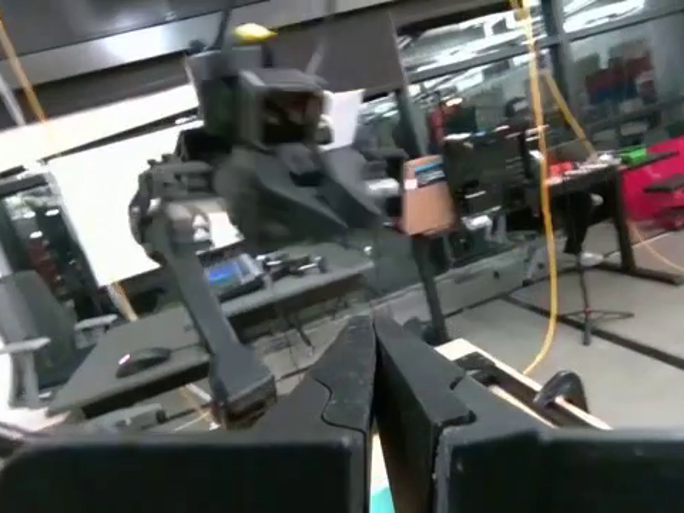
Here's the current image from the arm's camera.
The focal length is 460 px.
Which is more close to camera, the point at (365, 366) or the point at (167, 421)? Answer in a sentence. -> Between the point at (365, 366) and the point at (167, 421), the one closer to the camera is the point at (365, 366).
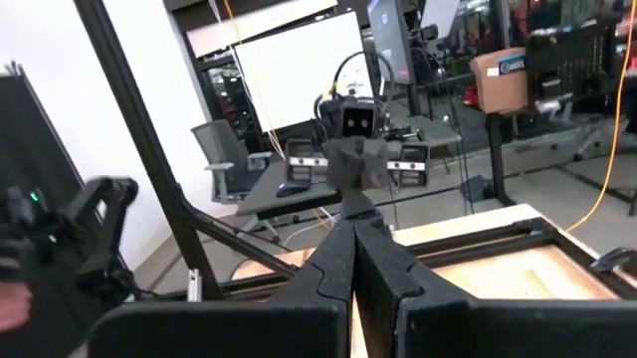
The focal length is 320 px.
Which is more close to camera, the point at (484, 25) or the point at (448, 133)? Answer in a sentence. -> Between the point at (484, 25) and the point at (448, 133), the one closer to the camera is the point at (448, 133).
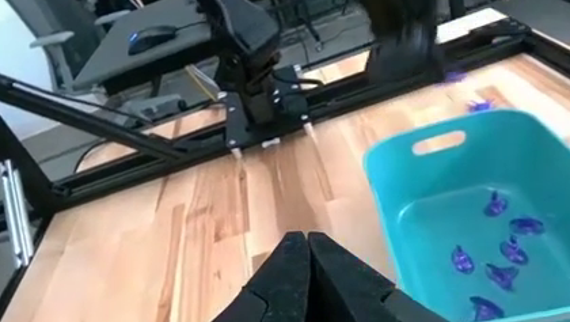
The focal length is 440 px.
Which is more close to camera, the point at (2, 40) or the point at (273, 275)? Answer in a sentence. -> Between the point at (2, 40) and the point at (273, 275), the one closer to the camera is the point at (273, 275).
